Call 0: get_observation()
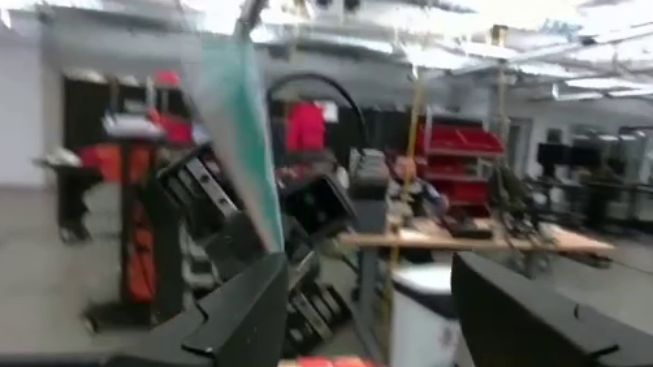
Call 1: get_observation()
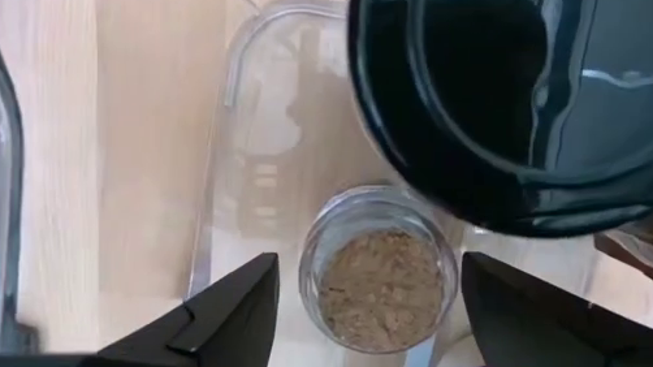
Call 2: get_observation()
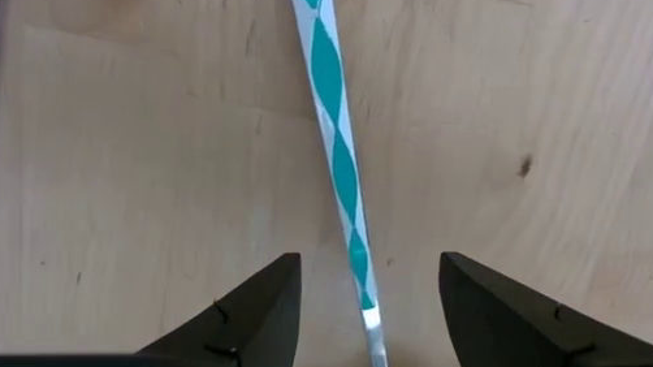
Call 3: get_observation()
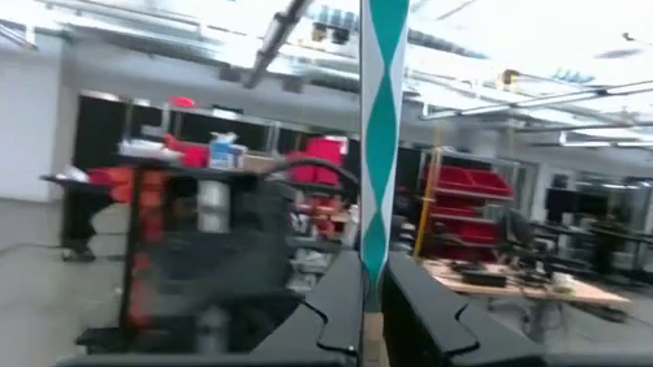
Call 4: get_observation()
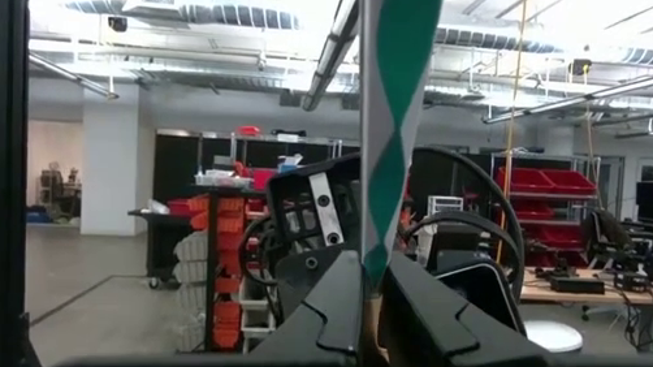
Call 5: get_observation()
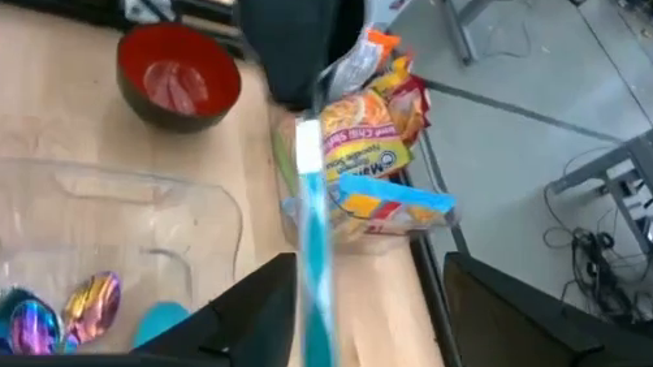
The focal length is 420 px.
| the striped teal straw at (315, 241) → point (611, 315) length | 2.56 m |
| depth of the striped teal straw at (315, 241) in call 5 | 0.09 m |
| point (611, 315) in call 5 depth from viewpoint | 2.10 m |
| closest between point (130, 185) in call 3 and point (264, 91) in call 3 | point (130, 185) in call 3 |
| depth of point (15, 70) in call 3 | 4.78 m |
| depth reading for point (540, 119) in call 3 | 5.30 m |
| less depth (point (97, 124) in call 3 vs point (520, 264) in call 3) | point (520, 264) in call 3 |
